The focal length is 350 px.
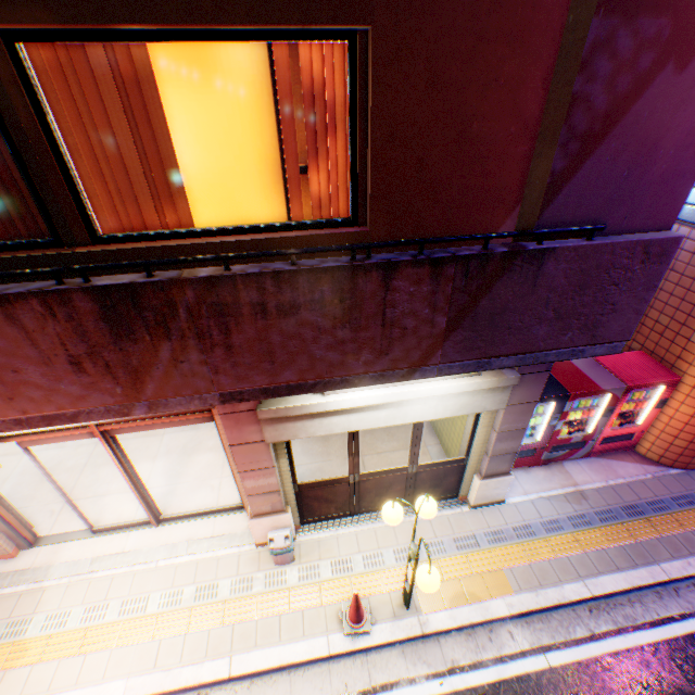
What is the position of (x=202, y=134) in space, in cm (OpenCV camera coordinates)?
(-149, -219, 357)

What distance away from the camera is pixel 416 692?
4.73 metres

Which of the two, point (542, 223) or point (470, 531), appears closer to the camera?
point (542, 223)

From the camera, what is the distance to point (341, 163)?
12.1ft

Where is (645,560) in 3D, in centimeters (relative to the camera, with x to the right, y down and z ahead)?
(498, 357, 581)

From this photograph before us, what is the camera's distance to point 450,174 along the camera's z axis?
3.59 meters

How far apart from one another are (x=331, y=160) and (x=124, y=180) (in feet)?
6.83

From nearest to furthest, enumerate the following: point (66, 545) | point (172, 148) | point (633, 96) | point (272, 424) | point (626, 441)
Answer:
point (633, 96) → point (172, 148) → point (272, 424) → point (66, 545) → point (626, 441)

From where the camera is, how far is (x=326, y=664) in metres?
4.97

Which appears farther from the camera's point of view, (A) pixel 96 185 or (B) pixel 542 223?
(A) pixel 96 185

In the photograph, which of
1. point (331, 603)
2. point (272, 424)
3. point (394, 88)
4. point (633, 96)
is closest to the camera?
point (633, 96)

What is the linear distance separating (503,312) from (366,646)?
513 centimetres

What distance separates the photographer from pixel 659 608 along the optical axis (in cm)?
543

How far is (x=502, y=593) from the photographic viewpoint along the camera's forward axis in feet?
17.9

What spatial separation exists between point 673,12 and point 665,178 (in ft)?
3.47

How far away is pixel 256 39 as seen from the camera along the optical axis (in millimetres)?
2863

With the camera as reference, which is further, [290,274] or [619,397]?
[619,397]

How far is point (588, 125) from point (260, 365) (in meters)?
2.97

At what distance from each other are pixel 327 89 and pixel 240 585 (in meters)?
6.91

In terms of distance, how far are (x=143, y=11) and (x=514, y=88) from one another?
10.3 feet

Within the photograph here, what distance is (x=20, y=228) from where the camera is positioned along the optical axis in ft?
11.6

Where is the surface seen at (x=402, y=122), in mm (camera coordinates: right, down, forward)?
(514, -2110, 3254)

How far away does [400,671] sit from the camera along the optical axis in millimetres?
4895
